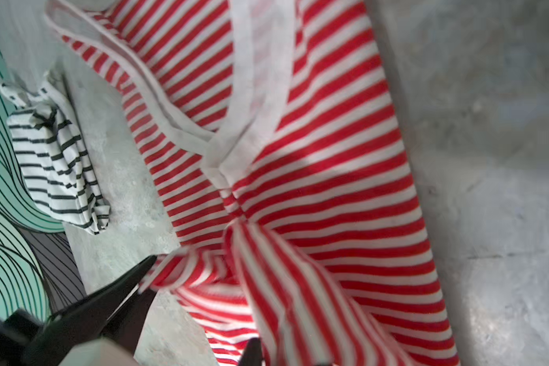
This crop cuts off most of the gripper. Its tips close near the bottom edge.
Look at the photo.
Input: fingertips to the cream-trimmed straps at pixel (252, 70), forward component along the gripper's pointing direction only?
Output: Approximately 7.8cm
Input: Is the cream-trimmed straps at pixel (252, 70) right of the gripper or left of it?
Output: Left
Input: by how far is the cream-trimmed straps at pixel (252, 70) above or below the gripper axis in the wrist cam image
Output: Up 8.3cm
